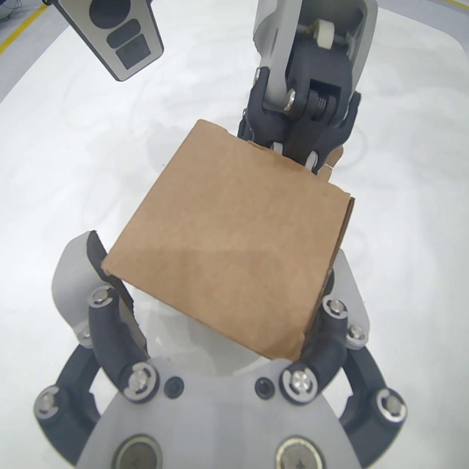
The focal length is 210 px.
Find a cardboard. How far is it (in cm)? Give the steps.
Position in the image: (235, 236)
Edges: (150, 190), (325, 284)
Size in the image = √((325 - 150)² + (284 - 190)²) = 199 px
Actual size ≈ 8.6 cm
Distance from the camera = focal length · actual size / size in the image = 210 · 8.6 / 199 = 9.1 cm
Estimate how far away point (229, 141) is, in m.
0.104
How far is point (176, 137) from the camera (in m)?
0.203
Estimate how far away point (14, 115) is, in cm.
20.7
